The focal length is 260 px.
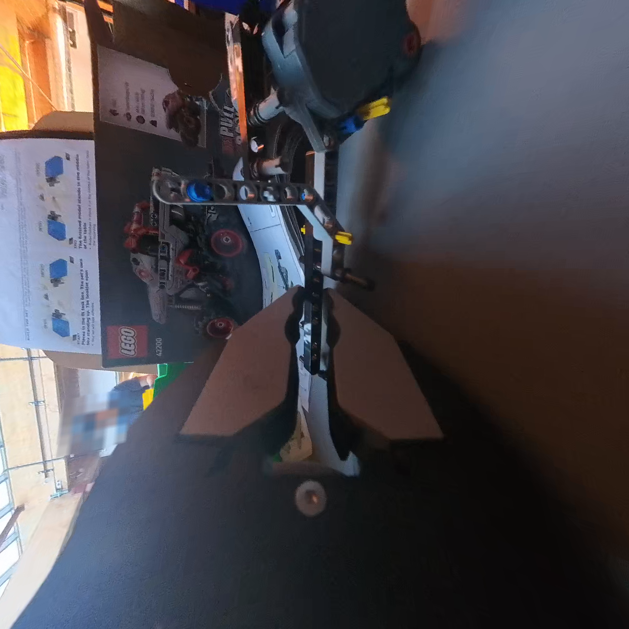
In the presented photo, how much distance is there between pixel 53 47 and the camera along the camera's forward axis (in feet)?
15.097

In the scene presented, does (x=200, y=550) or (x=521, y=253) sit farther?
(x=521, y=253)

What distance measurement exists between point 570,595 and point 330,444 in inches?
4.85

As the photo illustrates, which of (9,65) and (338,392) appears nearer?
(338,392)

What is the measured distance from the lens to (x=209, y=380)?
0.079 m

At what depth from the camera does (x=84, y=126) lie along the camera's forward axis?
34.1 cm

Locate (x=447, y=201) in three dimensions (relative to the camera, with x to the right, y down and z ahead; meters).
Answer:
(0.045, -0.038, 0.089)

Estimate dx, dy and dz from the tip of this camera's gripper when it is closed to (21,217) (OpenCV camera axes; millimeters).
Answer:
(-399, -117, 207)

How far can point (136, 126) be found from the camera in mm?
218

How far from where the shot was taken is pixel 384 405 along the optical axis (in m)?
0.072

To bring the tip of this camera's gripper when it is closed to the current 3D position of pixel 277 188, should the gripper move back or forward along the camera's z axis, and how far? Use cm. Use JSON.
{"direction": "back", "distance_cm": 5.7}

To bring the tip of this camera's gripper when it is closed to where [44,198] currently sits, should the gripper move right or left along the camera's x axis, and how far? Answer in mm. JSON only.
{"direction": "left", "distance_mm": 360}

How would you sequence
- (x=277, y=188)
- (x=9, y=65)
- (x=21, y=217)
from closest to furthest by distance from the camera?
(x=277, y=188)
(x=21, y=217)
(x=9, y=65)

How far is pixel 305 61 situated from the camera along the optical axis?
77mm

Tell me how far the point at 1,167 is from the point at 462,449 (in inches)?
23.35

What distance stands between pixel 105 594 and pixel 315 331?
0.368 ft

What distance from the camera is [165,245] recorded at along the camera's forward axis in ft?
0.781

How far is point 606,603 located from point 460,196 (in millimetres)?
104

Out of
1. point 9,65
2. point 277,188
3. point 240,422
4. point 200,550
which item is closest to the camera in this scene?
point 200,550

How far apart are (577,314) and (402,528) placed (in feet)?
0.195

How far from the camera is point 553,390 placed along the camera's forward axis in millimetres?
63

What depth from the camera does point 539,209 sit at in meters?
0.066

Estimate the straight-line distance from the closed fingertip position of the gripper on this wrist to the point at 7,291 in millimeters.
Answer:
493

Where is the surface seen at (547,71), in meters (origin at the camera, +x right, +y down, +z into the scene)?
(0.057, -0.059, 0.064)

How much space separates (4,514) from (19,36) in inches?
326.94

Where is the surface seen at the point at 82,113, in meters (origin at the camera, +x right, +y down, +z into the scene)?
(-0.300, -0.259, 0.340)

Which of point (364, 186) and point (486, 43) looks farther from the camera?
point (364, 186)
